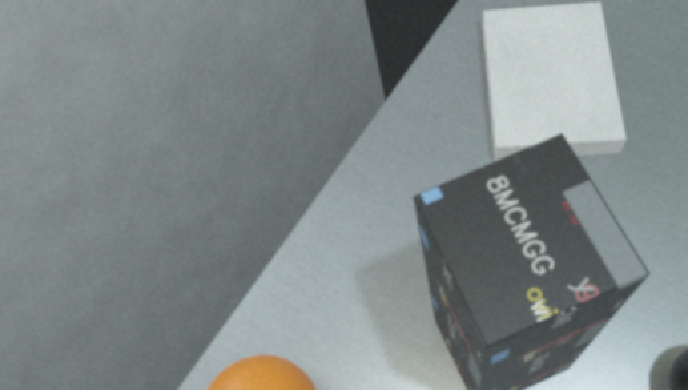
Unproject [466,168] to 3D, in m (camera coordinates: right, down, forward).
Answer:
(0.099, -0.022, 0.503)

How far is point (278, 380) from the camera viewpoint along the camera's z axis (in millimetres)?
393

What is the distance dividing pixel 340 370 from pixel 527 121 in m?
0.239

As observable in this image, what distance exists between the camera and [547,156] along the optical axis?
260 mm

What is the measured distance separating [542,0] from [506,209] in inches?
14.83

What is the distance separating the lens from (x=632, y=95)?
1.658 feet

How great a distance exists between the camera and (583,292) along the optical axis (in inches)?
9.16

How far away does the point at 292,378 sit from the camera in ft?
1.304

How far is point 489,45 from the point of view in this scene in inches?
20.61

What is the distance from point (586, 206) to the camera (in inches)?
9.74

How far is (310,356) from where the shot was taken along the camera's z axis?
0.460 metres

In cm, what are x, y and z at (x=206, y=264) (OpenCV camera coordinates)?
(-21.6, 11.1, 102.8)

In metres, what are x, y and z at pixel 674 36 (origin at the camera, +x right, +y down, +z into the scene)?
(0.286, -0.138, 0.523)

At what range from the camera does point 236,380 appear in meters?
0.394
